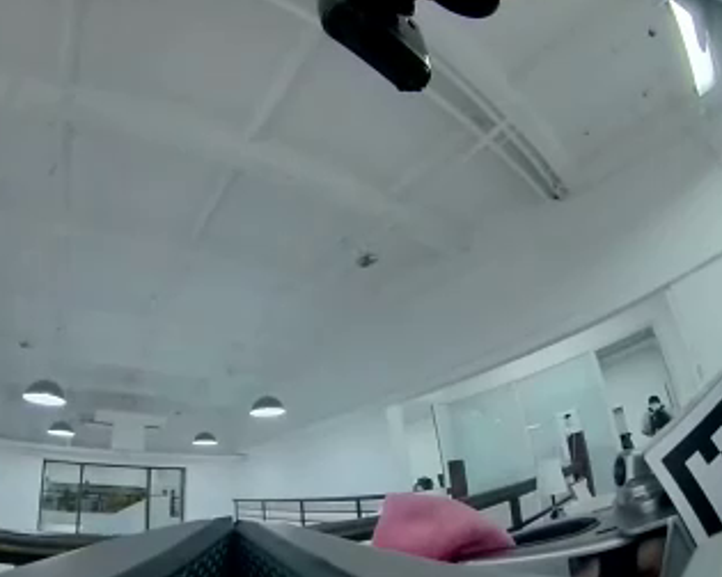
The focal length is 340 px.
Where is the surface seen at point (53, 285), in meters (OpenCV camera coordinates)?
(-3.467, -0.178, 2.985)

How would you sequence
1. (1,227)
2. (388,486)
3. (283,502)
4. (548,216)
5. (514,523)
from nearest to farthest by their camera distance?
(514,523) < (1,227) < (548,216) < (388,486) < (283,502)

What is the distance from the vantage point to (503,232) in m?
4.115

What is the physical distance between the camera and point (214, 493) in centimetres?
517.0

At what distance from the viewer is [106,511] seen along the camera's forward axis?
13.009ft

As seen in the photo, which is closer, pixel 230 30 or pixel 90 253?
pixel 230 30

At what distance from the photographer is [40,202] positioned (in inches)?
87.16

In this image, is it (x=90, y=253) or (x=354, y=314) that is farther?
(x=354, y=314)

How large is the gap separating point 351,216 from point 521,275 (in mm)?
1916

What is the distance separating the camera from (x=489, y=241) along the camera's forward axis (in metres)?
4.196

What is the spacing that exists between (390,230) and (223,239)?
5.666ft

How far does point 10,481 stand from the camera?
318.4 cm

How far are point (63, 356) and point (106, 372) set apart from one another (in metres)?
0.888

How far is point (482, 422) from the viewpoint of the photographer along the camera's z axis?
5.543 meters

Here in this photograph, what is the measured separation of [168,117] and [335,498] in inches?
208.38

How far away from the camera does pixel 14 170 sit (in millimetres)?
1894

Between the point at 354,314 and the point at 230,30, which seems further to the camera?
the point at 354,314

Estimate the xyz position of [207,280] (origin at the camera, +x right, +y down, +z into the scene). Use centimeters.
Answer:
(-173.9, -13.1, 374.1)

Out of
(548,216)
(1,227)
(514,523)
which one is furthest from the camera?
(548,216)

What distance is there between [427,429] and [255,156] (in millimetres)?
4984

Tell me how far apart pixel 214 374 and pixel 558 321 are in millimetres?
5182

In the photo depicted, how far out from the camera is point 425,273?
4.567 metres

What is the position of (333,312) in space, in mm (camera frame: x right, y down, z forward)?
(-372, 331, 4881)
